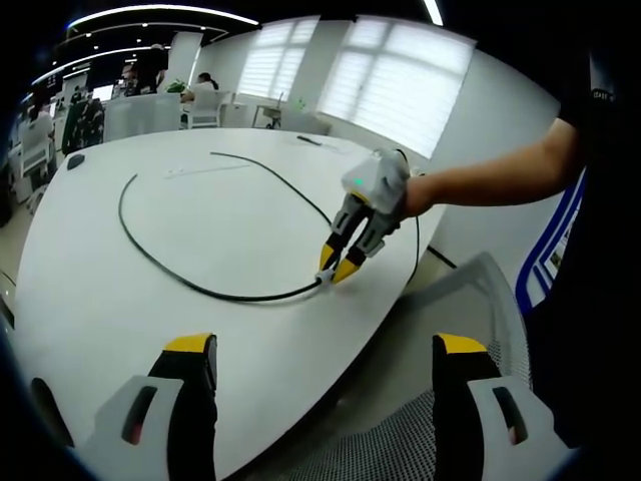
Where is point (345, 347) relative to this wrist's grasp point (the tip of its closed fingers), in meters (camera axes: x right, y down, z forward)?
(0.024, 0.075, 0.134)

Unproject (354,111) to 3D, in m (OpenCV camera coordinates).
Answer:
(0.396, -1.720, 2.375)

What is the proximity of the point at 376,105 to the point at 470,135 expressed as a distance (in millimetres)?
1193

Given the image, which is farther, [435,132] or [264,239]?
[435,132]

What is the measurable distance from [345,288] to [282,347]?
15.0cm

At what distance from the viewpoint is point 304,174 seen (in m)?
0.713

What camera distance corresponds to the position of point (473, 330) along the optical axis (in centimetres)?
21.2

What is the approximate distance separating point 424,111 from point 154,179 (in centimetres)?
249.4

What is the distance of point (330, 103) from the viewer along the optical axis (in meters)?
2.543

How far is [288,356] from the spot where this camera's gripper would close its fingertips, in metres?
0.132

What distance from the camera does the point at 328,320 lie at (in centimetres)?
27.7

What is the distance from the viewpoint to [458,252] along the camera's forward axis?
6.824 ft

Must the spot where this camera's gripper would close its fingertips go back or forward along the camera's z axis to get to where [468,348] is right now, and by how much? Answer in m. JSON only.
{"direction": "back", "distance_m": 0.039}

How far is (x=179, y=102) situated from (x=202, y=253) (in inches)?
42.50

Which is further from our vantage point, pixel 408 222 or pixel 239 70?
pixel 239 70

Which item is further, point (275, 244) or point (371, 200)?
point (275, 244)

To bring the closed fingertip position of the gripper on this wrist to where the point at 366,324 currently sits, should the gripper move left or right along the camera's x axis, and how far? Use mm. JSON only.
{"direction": "right", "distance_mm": 59}

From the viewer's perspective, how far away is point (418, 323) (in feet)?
1.074

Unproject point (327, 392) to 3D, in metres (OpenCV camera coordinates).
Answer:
(0.004, 0.168, 0.197)

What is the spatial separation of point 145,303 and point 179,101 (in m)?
1.155

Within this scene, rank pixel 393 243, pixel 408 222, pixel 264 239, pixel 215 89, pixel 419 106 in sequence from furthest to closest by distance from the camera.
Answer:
pixel 215 89, pixel 419 106, pixel 408 222, pixel 393 243, pixel 264 239

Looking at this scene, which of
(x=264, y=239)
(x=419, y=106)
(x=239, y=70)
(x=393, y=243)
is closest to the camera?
(x=264, y=239)

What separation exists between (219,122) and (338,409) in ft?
11.643

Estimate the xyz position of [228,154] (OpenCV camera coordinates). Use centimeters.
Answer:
(-34.3, -31.9, 66.5)

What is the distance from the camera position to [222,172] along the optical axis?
534 mm

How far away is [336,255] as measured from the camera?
328 mm

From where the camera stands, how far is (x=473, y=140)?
1.589m
